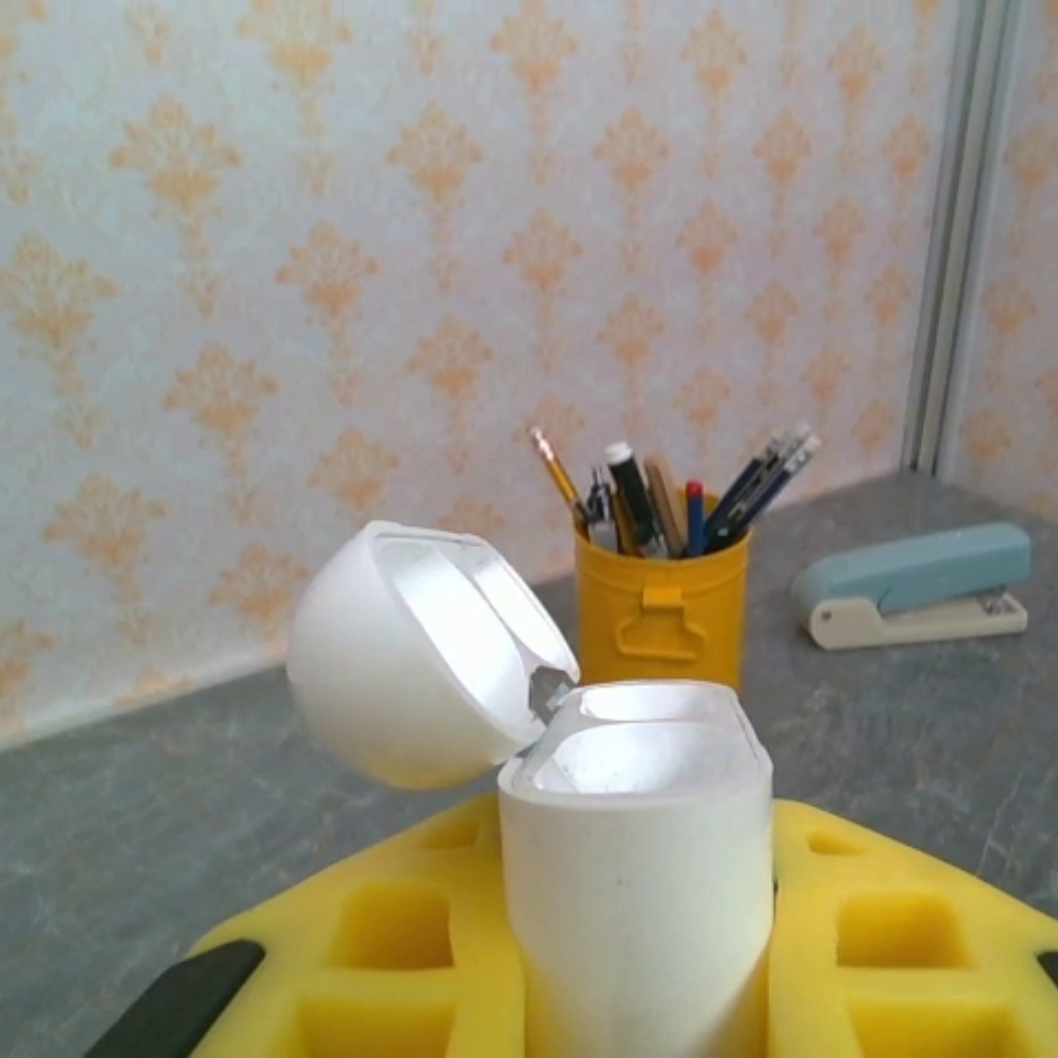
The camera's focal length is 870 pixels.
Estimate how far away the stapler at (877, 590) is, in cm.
55.1
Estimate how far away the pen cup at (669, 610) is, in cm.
43.8
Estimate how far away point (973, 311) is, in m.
0.81
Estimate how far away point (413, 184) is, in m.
0.52
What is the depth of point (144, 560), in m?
0.50
